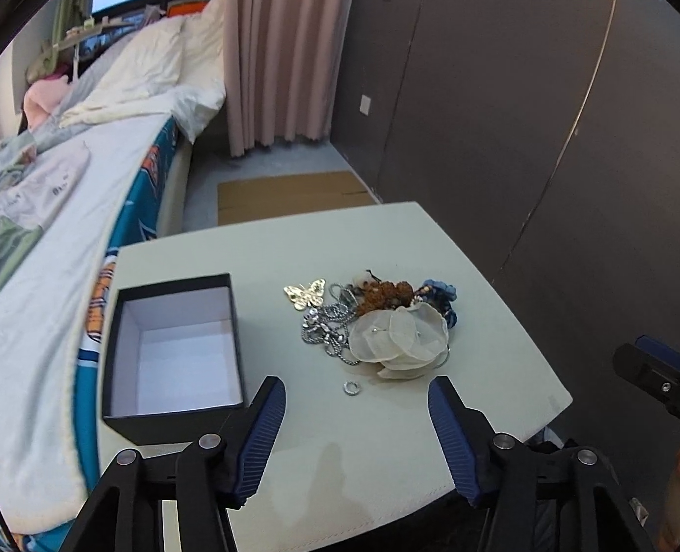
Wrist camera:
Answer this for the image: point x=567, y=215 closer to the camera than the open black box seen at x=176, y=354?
No
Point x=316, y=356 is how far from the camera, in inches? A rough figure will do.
10
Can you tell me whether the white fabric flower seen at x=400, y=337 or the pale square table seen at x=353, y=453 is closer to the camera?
pale square table
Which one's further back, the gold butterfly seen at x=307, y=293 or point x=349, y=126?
point x=349, y=126
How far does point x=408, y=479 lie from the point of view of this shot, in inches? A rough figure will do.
7
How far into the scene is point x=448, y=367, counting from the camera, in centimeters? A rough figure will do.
26
